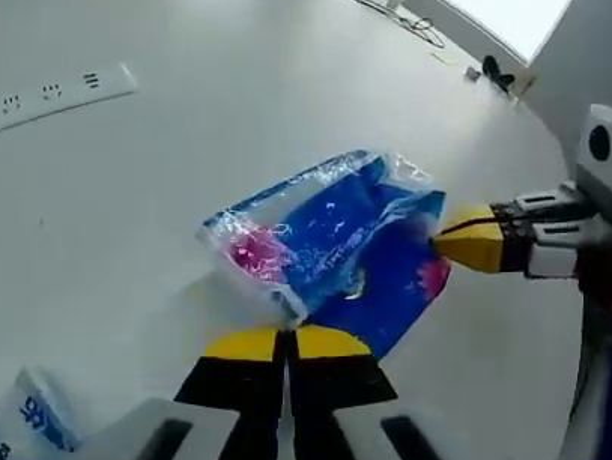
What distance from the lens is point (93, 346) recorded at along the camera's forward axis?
12.7 cm

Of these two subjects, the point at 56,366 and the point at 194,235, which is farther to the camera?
the point at 194,235

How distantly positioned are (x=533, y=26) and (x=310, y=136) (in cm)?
205.4

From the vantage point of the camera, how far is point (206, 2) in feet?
1.336

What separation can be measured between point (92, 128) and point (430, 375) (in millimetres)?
310

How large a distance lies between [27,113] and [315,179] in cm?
23.9

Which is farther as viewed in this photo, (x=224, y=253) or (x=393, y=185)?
(x=393, y=185)

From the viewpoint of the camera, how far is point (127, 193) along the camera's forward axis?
0.597ft

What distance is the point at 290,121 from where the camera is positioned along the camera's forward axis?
29.3 centimetres

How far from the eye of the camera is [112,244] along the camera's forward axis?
16.0 cm

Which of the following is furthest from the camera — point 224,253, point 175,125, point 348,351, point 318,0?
point 318,0

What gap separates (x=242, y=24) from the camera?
15.44 inches

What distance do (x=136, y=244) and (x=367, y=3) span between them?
1.151 meters

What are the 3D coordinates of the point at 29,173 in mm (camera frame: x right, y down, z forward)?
(-187, -30, 152)

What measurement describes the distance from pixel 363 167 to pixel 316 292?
8.1cm

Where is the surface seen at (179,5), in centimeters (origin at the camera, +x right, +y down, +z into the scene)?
(-19.3, -34.0, 36.7)

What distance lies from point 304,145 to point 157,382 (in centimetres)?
22.6

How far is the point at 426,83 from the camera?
557mm

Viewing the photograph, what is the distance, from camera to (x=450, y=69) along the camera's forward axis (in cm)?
75.2

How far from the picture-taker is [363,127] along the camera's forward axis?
341 millimetres

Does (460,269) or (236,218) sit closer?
(236,218)

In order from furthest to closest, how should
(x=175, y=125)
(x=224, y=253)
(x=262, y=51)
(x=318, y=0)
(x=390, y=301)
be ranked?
(x=318, y=0) > (x=262, y=51) > (x=175, y=125) > (x=390, y=301) > (x=224, y=253)

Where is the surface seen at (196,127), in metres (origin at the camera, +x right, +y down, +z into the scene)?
(-0.090, -0.083, 0.239)
